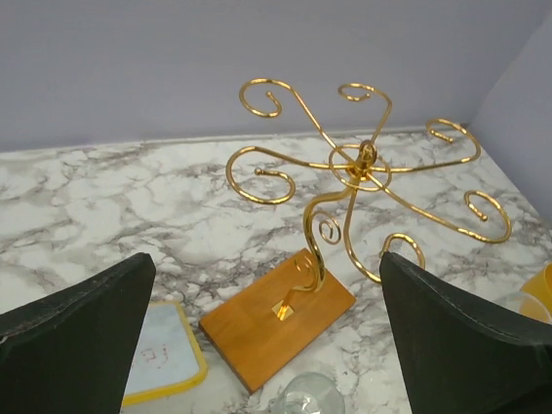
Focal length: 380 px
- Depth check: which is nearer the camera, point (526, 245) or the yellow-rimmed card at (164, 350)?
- The yellow-rimmed card at (164, 350)
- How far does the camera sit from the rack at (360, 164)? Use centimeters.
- 32.2 centimeters
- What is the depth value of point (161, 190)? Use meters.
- 0.680 meters
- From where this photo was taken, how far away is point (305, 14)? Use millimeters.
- 647 millimeters
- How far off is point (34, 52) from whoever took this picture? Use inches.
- 22.3 inches
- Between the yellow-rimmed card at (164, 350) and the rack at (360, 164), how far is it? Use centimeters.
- 23.6 centimeters
